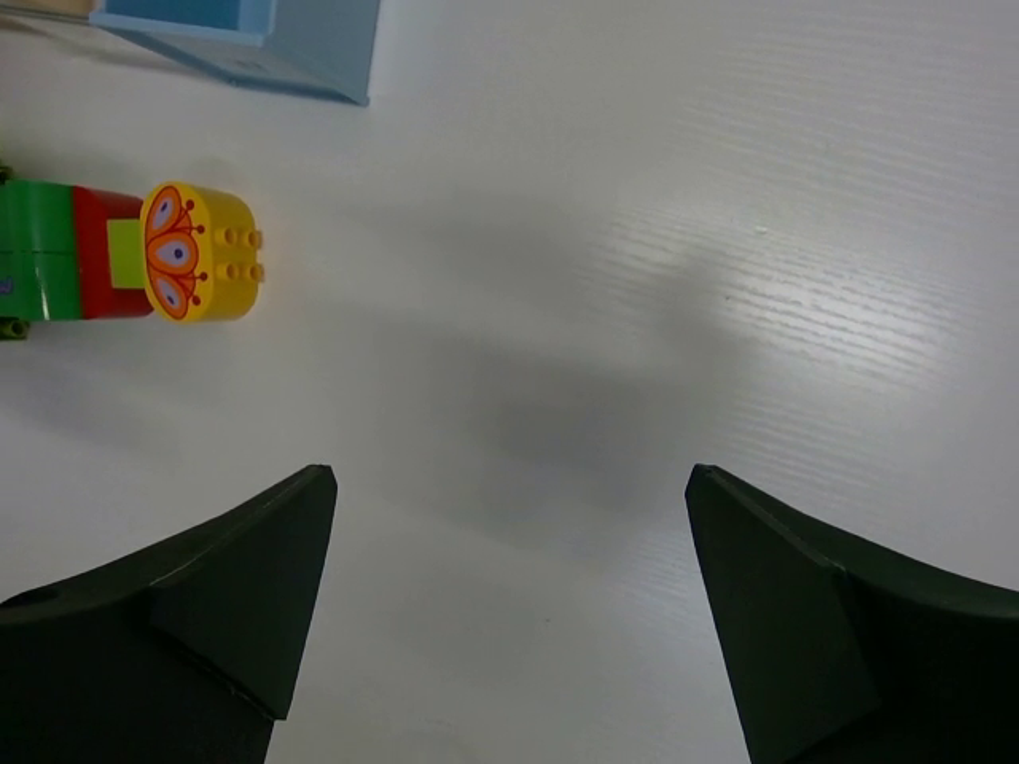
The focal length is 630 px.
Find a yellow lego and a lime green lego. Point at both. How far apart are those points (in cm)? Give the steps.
Yellow lego: at (199, 234), depth ≈ 27.6 cm
Lime green lego: at (121, 231), depth ≈ 28.7 cm
Offset across the image ≈ 4.3 cm
Depth offset = 28.7 - 27.6 = 1.1 cm
Straight-line distance = sqrt(offset across the image^2 + depth offset^2) = sqrt(4.3^2 + 1.1^2) = 4.4 cm
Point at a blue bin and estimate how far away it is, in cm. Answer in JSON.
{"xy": [281, 46], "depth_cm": 21.8}
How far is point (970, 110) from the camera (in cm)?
22.4
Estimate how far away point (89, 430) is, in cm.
34.9
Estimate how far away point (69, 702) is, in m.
0.061
